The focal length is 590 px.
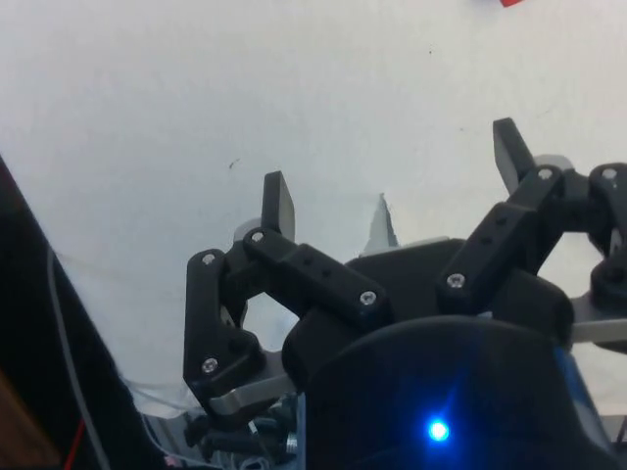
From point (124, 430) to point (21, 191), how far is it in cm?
57.5

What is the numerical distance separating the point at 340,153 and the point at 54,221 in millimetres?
322

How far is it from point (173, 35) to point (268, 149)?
13.4 cm

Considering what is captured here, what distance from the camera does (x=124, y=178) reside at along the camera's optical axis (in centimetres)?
61.4

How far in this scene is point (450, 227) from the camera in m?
0.64

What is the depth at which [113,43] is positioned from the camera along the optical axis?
522mm

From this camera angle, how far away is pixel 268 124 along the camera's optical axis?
1.867 ft

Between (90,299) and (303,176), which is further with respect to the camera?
(90,299)

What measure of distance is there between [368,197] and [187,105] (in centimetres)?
20.2

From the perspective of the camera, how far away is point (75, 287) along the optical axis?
716 mm

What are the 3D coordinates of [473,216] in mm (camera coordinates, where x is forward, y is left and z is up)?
(633, -168, 30)

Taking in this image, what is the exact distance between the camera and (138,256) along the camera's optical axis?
2.239 ft

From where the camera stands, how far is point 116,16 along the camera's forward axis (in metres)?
0.51

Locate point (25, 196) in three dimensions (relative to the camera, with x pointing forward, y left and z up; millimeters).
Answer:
(632, 304, 52)

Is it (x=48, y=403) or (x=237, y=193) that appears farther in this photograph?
(x=48, y=403)

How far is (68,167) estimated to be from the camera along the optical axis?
60.7 centimetres

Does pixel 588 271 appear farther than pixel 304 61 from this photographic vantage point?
Yes
